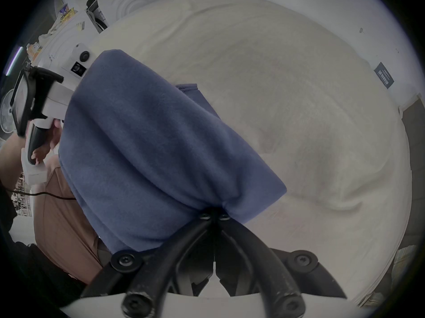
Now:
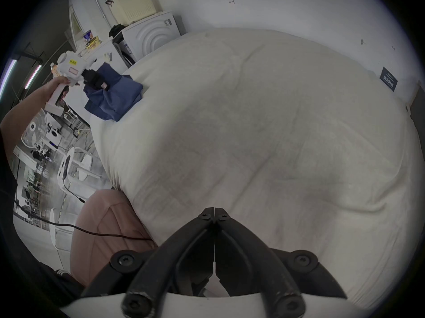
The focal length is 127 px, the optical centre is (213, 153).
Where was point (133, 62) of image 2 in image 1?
[105, 28]
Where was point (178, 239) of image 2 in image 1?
on the gripper
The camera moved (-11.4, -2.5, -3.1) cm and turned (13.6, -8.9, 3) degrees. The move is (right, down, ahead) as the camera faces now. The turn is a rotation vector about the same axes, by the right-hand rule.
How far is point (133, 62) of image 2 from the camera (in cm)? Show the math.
Match in image 1: (105, 28)
Lens distortion: too large to triangulate
Depth by eye ≈ 78.1 cm
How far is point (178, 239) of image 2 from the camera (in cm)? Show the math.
Match in image 1: it moves with the camera, so can't triangulate
Depth by eye ≈ 6.1 cm
